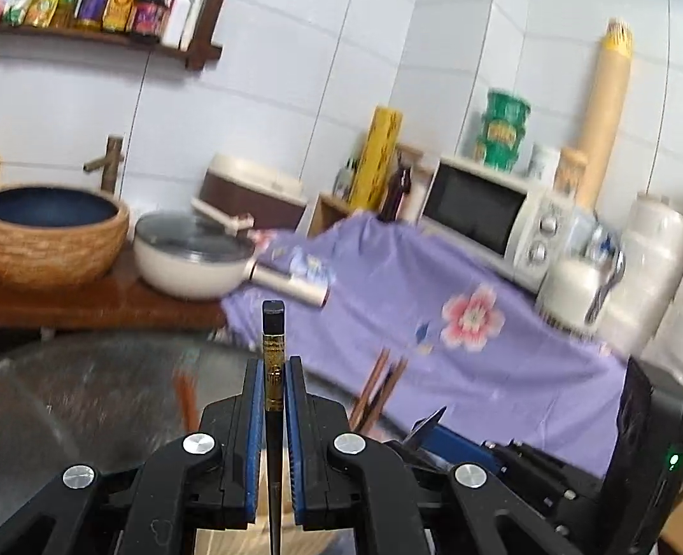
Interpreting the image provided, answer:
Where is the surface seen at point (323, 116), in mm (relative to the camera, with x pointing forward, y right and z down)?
(1271, -51, -553)

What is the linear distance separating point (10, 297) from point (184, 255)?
0.378m

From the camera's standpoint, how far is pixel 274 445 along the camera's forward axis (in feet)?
0.389

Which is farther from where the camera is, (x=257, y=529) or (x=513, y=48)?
(x=513, y=48)

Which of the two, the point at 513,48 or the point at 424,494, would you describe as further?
the point at 513,48

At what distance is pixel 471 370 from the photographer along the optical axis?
845 mm

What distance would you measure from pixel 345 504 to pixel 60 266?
751 mm

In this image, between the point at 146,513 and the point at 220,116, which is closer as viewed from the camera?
the point at 146,513

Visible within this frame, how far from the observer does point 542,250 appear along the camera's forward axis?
2.874 feet

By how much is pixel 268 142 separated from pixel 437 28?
76.9 cm

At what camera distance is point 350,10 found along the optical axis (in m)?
1.134

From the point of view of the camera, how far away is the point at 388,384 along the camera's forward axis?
0.338 metres

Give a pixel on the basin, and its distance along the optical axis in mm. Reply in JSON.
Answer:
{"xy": [48, 235], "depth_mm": 554}

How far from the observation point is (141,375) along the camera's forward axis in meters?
0.549

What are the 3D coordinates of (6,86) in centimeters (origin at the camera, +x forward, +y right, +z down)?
(64.0, -84.8, -50.6)

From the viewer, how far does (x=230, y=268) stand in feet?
2.626

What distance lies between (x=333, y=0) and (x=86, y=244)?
3.610 ft

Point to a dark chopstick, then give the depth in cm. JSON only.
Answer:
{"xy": [274, 381], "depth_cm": 11.6}

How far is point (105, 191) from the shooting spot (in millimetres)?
884
